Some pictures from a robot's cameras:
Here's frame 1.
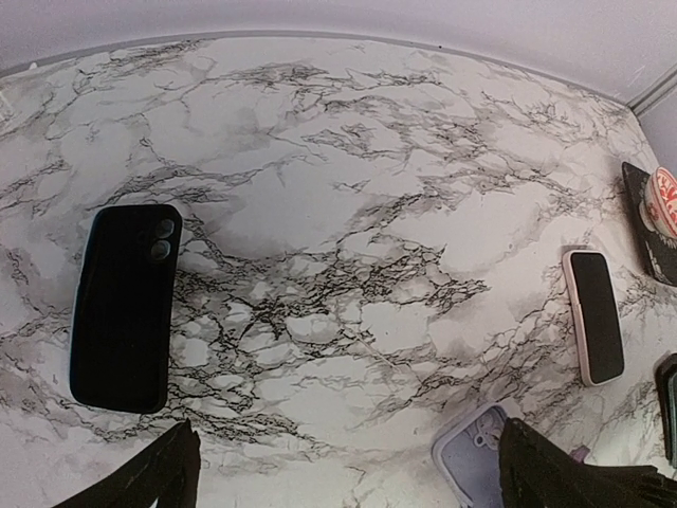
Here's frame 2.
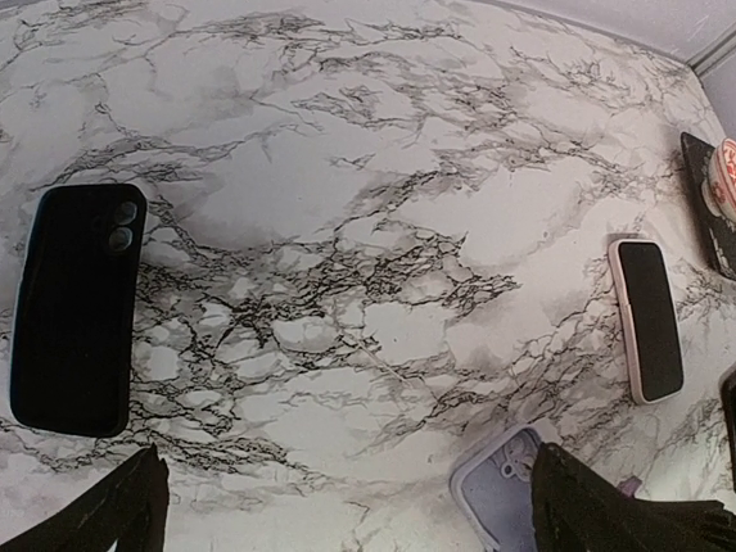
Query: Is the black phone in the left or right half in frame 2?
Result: left
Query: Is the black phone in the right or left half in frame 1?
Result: left
